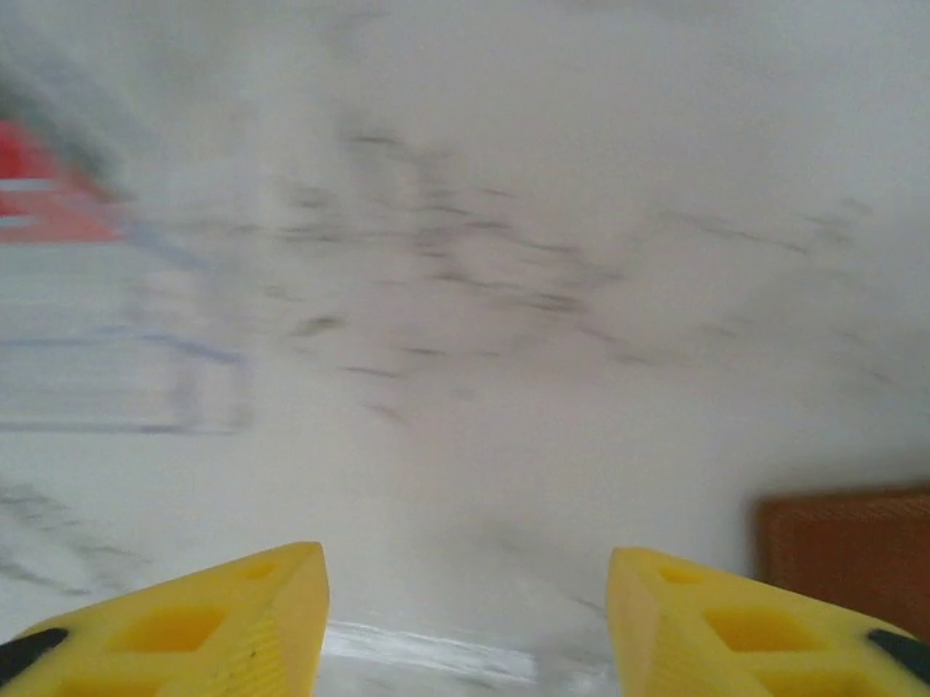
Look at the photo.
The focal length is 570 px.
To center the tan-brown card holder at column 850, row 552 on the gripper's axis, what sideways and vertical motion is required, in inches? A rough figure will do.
Right: 4 inches and down: 2 inches.

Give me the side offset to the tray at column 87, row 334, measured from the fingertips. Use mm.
Left: 118 millimeters.

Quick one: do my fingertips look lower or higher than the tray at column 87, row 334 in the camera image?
Lower.

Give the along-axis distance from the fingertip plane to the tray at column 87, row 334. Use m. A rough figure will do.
0.09 meters.

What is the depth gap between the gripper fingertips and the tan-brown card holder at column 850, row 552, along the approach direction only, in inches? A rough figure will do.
2 inches.

